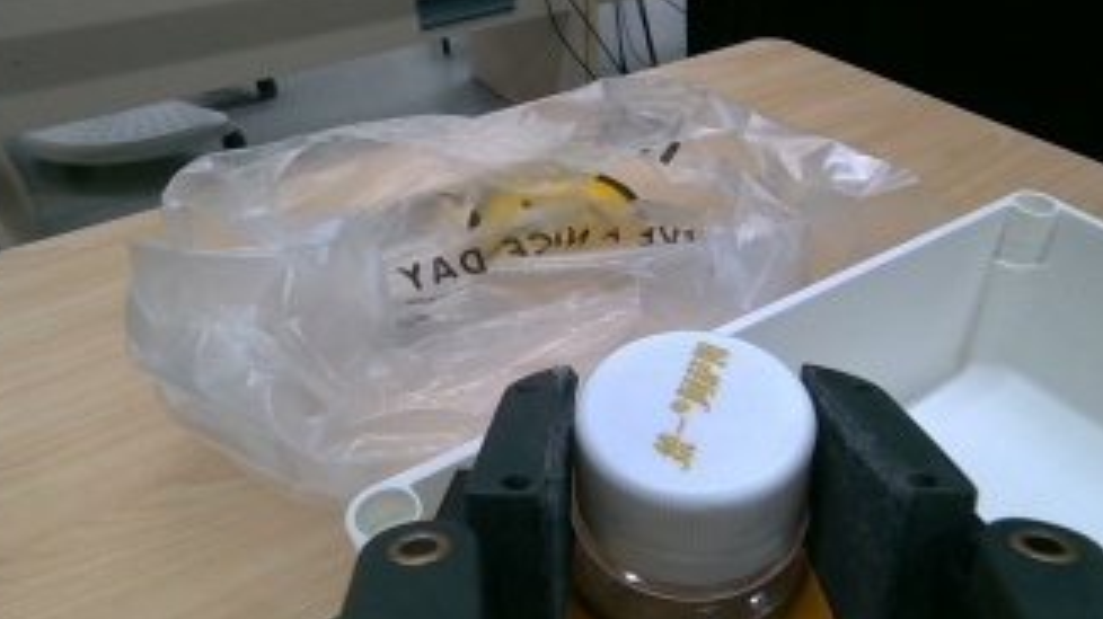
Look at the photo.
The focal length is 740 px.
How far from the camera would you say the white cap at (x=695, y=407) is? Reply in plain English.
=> The distance from the camera to the white cap at (x=695, y=407) is 9.1 centimetres.
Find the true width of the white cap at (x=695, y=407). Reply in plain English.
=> The white cap at (x=695, y=407) has a width of 2.6 centimetres.
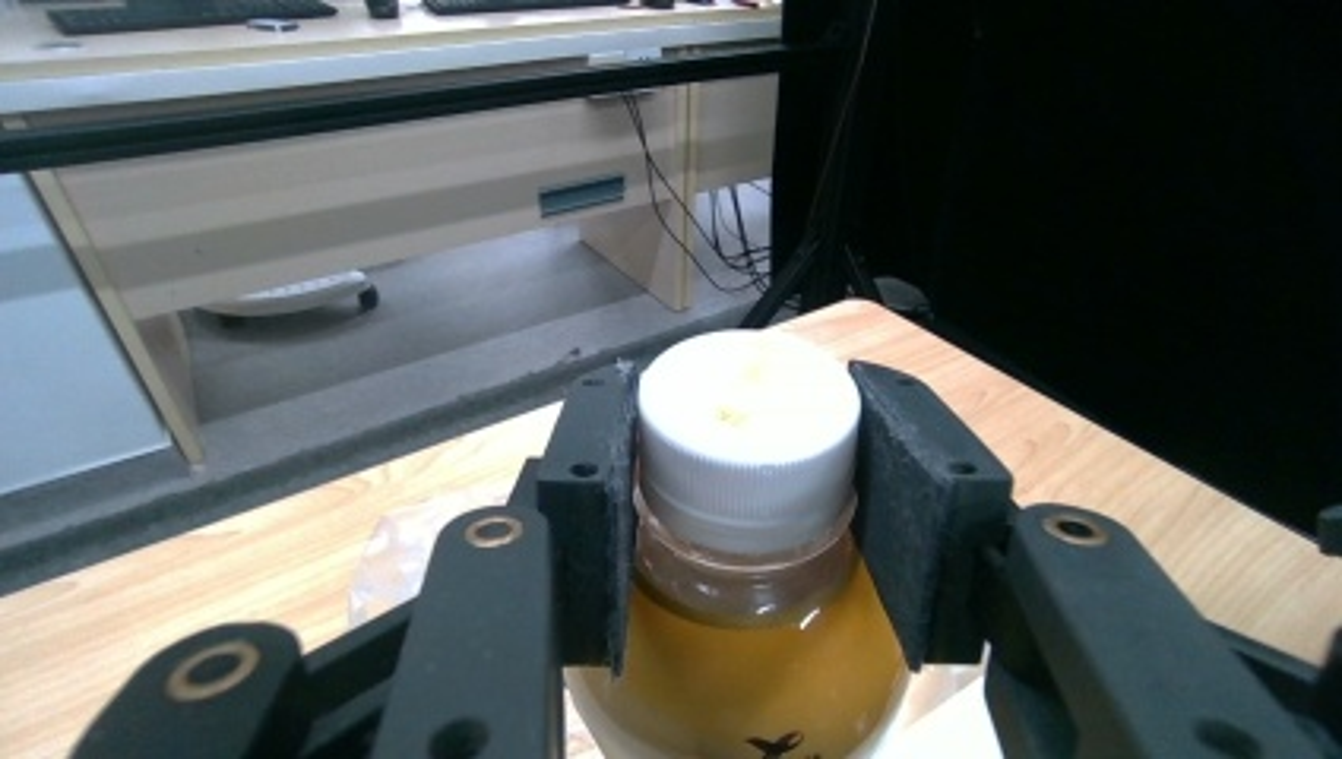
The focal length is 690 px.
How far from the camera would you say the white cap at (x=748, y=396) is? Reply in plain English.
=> The distance from the camera to the white cap at (x=748, y=396) is 9.3 centimetres.
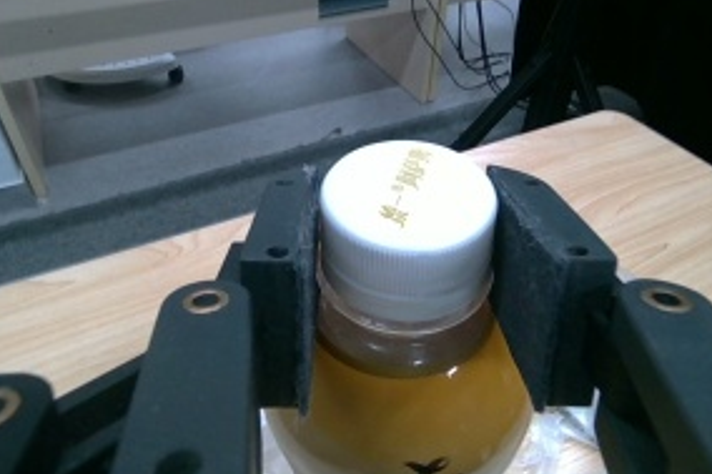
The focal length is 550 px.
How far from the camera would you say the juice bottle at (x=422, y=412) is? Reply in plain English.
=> The distance from the camera to the juice bottle at (x=422, y=412) is 8.9 centimetres.
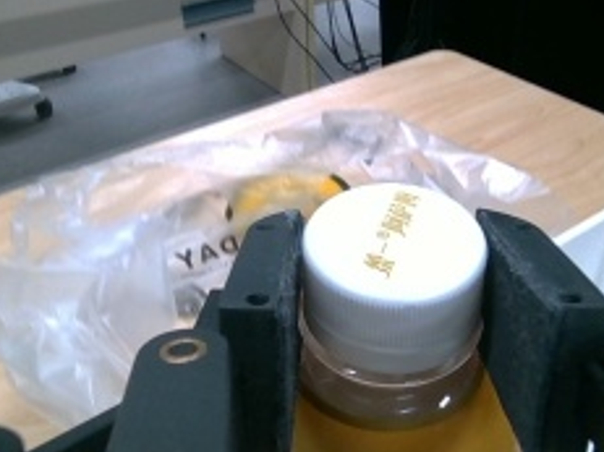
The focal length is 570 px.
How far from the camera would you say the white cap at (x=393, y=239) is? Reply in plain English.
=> The distance from the camera to the white cap at (x=393, y=239) is 9.3 centimetres.
